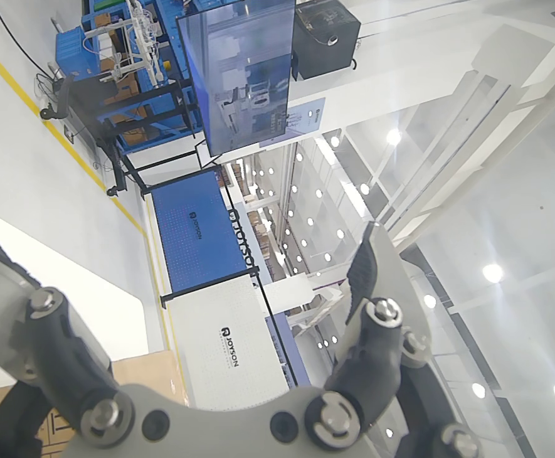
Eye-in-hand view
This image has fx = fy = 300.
Operator: From where this photo was taken, how far away is the point at <400, 91>?
Robot: 3.97 m.
Operator: What's the camera depth reading for the point at <436, 172>?
Robot: 5.37 m.
Operator: What is the depth value of the point at <308, 166>?
Robot: 6.55 m.
